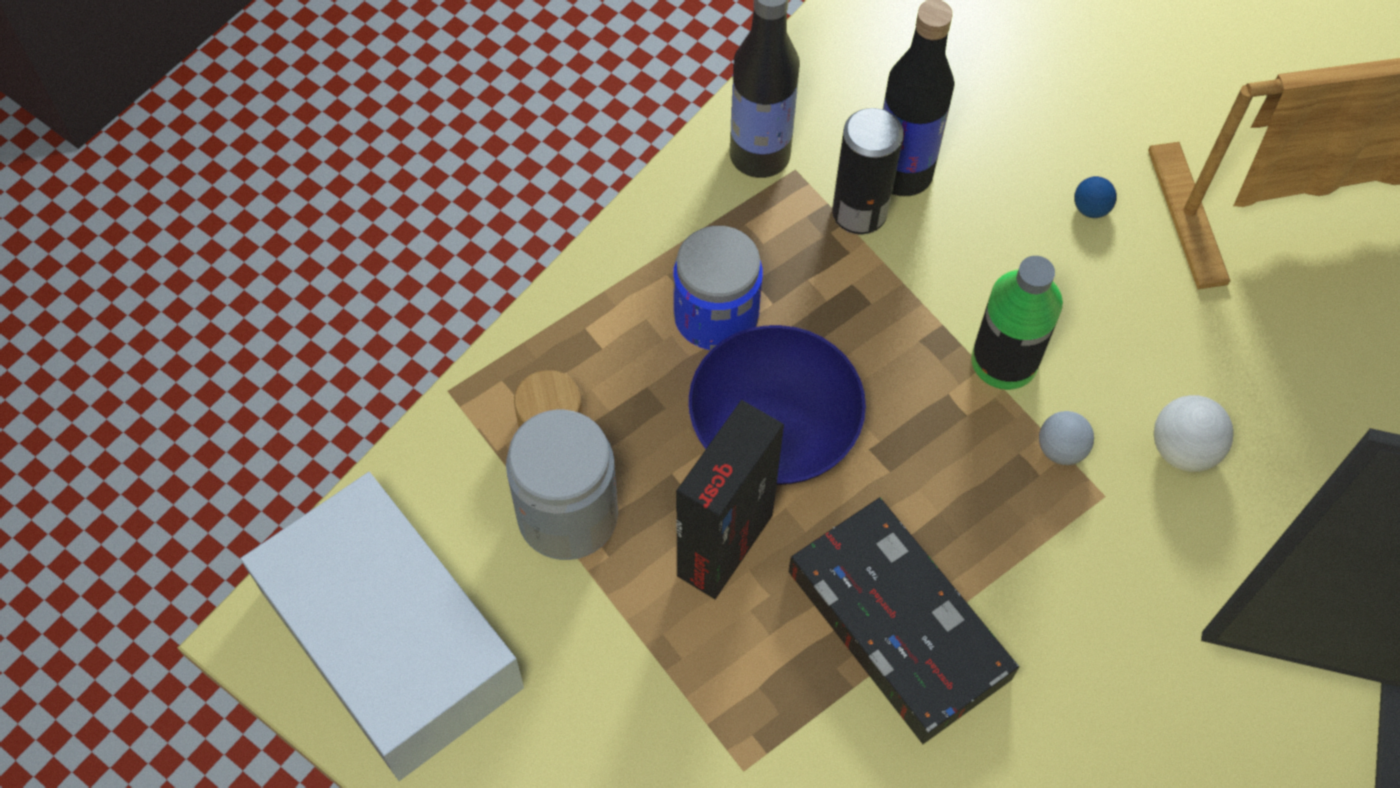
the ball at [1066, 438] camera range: 4.7 feet
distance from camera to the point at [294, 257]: 7.7 feet
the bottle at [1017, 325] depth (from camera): 4.6 feet
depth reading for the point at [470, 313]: 7.6 feet
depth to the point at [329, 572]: 4.4 feet
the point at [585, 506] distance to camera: 4.4 feet
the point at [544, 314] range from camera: 5.1 feet
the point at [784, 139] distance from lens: 5.2 feet
